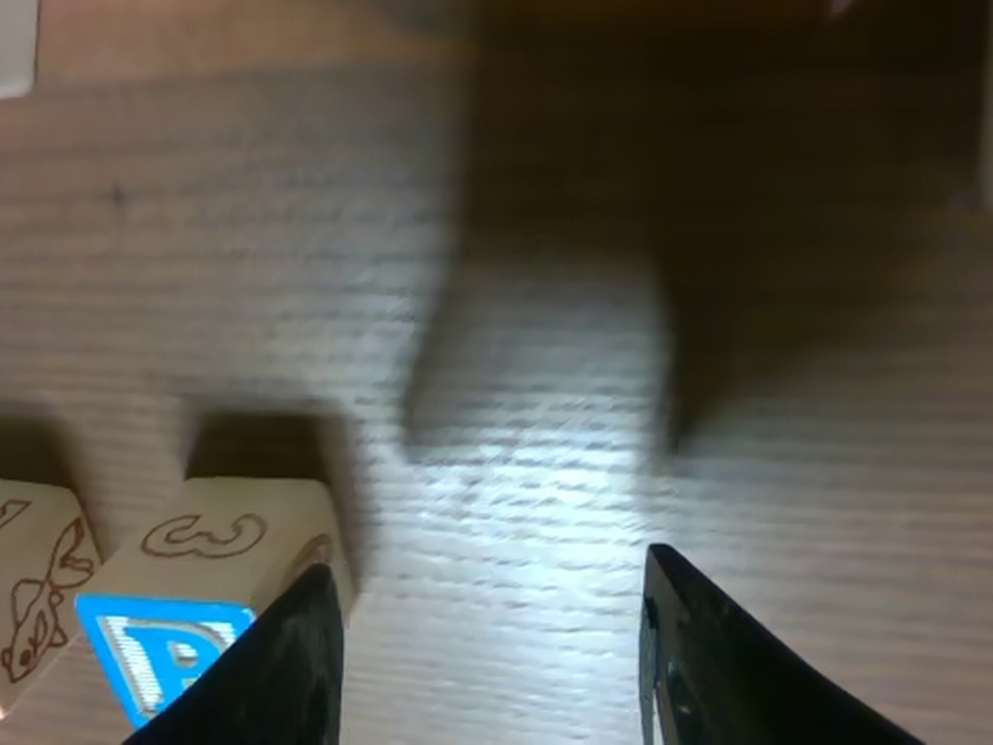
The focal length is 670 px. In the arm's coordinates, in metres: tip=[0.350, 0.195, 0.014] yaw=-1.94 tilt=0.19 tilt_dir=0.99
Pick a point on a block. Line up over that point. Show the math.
Block: at (224, 549)
Going straight down, the gripper lands at: (499, 516)
Error right in the image ≈ -0.041 m
Error up in the image ≈ 0.001 m
Image right, in the arm's axes = (cos(yaw), sin(yaw)) = (cos(-1.94), sin(-1.94)) = (-0.361, -0.933)
Image up, in the arm's axes = (-sin(yaw), cos(yaw)) = (0.933, -0.361)
Move = error right × image right + error up × image up = -0.041 × (-0.361, -0.933) + 0.001 × (0.933, -0.361) = (0.016, 0.038) m
Goal = tip + move = (0.350, 0.195) + (0.016, 0.038) = (0.366, 0.233) m
Distance to move = √(0.016² + 0.038²) = 0.041 m
Already lined up (within 0.02 m)? 0.041 ≥ 0.02, so no
